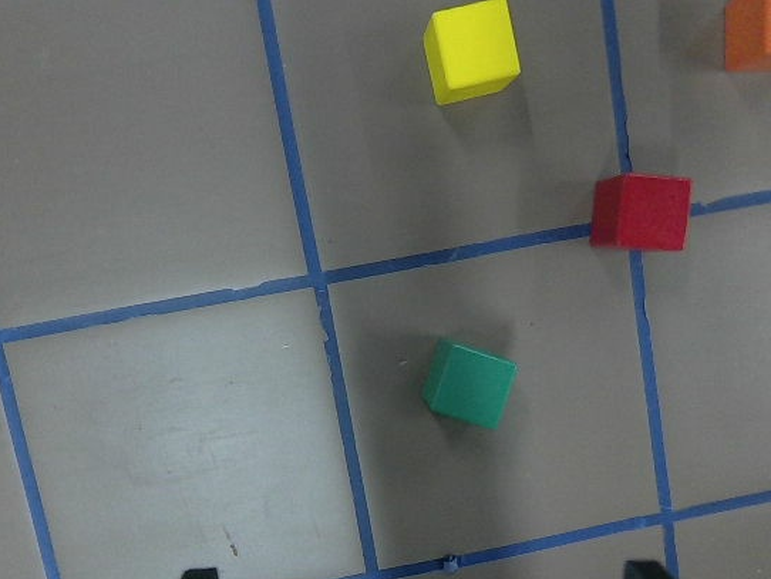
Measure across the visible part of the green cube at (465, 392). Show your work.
Physical size: about 4.9 cm
Edge pixels: (457, 418), (479, 351)
Size in pixels = sqrt((479 - 457)^2 + (418 - 351)^2) = 71 px
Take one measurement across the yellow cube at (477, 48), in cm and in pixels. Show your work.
Physical size: about 5.9 cm
Edge pixels: (427, 60), (514, 41)
Size in pixels = sqrt((514 - 427)^2 + (60 - 41)^2) = 89 px
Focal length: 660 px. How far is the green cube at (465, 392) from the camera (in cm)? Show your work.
Depth = focal length * physical size / size in pixels = 660 * 4.9 / 71 = 45.5 cm
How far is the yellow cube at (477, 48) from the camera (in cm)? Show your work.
Depth = focal length * physical size / size in pixels = 660 * 5.9 / 89 = 43.8 cm
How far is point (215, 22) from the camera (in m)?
0.459
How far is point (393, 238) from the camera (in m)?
0.487
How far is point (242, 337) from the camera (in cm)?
48.9
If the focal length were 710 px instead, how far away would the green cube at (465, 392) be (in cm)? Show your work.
Depth = focal length * physical size / size in pixels = 710 * 4.9 / 71 = 49.0 cm
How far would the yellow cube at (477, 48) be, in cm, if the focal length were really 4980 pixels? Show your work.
Depth = focal length * physical size / size in pixels = 4980 * 5.9 / 89 = 330.1 cm
